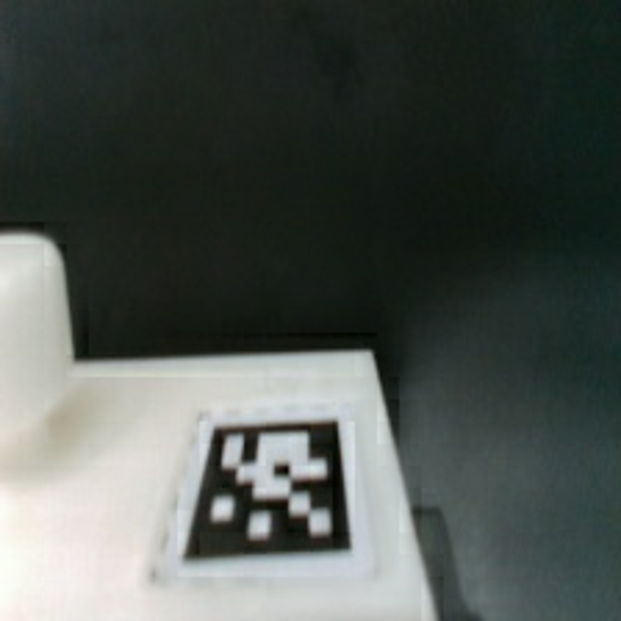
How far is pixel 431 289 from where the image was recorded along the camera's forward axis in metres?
0.092

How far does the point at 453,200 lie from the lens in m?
0.089

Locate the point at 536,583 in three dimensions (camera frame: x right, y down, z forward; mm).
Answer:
(53, 37, 104)

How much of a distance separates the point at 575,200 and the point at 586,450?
0.107ft

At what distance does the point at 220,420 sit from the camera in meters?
0.081

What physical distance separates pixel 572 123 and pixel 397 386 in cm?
4.6

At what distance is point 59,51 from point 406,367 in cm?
7.7

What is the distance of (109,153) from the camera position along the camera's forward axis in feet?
0.282

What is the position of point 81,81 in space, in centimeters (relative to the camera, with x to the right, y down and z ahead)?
(-4.4, -2.4, 8.4)

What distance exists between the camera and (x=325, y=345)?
9.3 centimetres

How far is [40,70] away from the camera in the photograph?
8.3cm

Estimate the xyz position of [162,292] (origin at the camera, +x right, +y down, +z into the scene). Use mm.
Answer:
(-32, -2, 90)

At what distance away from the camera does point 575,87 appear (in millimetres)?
86

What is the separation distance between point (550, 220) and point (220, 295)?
69 millimetres

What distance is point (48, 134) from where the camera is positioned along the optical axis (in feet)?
0.279

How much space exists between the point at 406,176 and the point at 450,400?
30mm

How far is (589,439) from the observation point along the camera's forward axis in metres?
0.099

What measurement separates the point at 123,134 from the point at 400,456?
6.9 centimetres
